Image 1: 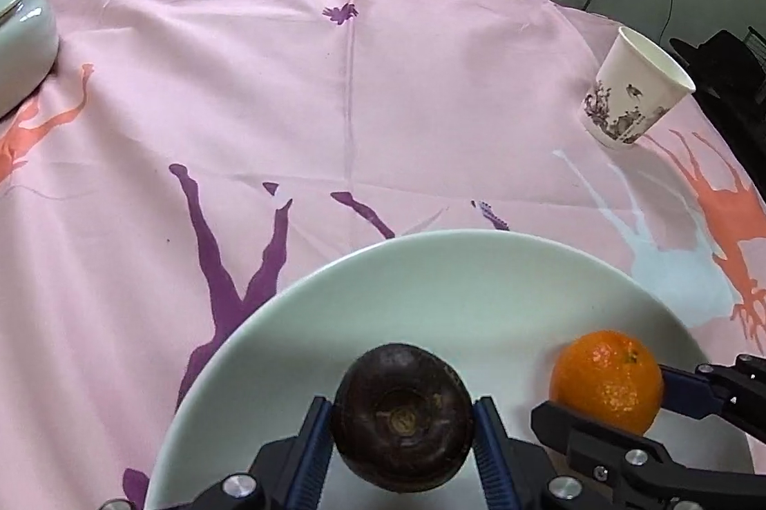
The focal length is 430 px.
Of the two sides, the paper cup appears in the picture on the right.
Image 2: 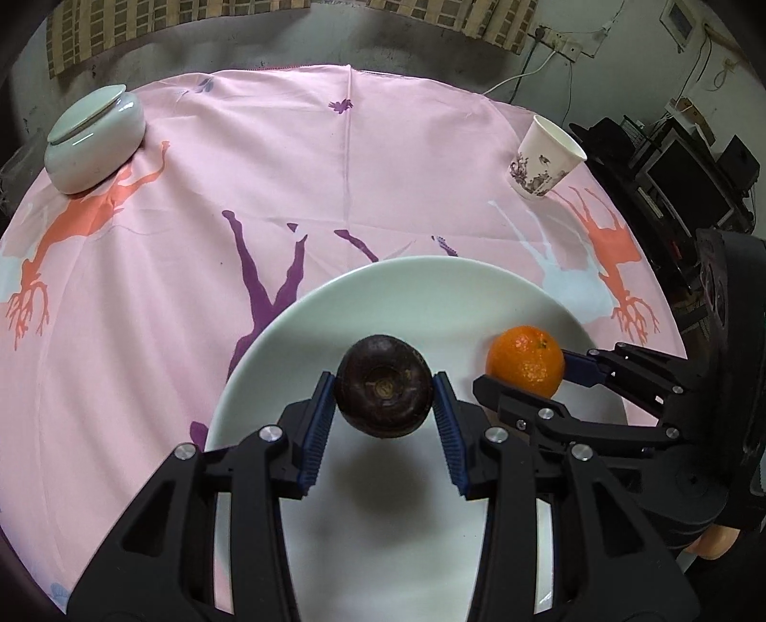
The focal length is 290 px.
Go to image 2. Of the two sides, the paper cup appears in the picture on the right.
